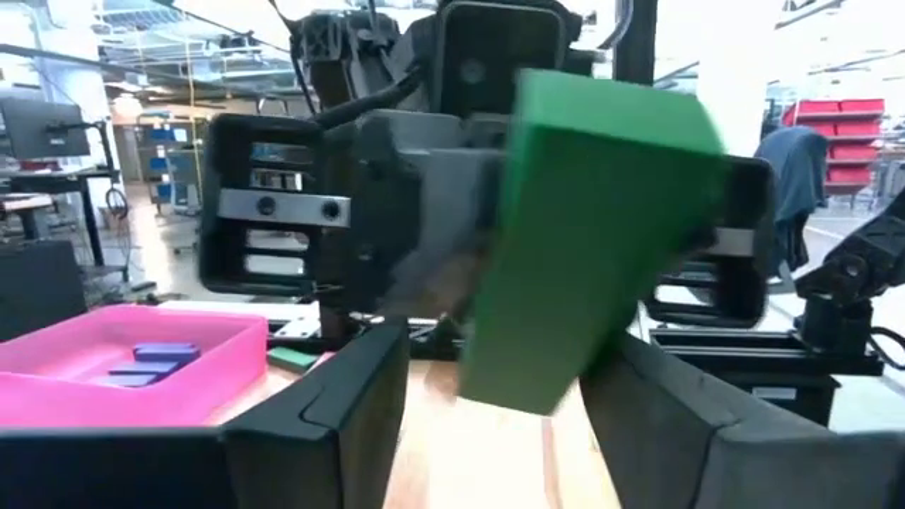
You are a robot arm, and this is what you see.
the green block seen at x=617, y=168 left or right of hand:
right
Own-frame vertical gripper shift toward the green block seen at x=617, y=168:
up
